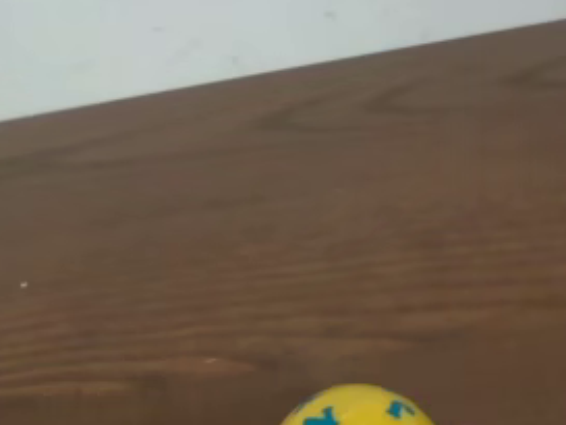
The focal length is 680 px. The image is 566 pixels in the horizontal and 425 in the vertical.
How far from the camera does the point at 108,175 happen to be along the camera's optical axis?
0.514 m

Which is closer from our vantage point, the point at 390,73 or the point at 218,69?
the point at 390,73

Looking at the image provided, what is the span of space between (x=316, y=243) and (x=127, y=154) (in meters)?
0.207

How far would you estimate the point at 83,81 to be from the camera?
616 mm

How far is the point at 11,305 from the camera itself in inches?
15.96

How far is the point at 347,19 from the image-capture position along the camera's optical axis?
58.0 centimetres

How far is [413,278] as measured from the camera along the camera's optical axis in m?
0.358

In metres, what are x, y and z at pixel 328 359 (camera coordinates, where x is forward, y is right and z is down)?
(0.324, 0.022, 0.069)

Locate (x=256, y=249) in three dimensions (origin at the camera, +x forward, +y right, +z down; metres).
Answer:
(0.404, -0.016, 0.022)

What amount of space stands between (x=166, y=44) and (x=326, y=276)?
315mm

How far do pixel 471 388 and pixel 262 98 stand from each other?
0.337m

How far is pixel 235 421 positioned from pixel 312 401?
0.087 m

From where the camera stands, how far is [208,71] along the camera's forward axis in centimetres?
60.8

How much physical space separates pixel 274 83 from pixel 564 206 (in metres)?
0.287

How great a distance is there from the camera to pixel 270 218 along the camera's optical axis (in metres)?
0.427

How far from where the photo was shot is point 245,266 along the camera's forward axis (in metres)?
0.393

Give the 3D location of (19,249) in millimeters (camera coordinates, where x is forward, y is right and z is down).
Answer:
(452, -173, 24)

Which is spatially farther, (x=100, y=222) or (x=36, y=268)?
(x=100, y=222)

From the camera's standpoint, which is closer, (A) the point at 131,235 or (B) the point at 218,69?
(A) the point at 131,235

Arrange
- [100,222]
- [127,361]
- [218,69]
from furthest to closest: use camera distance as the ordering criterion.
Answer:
[218,69]
[100,222]
[127,361]

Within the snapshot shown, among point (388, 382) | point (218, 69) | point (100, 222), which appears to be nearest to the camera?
point (388, 382)

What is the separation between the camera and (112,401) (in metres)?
0.330

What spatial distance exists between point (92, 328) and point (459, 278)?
7.83 inches
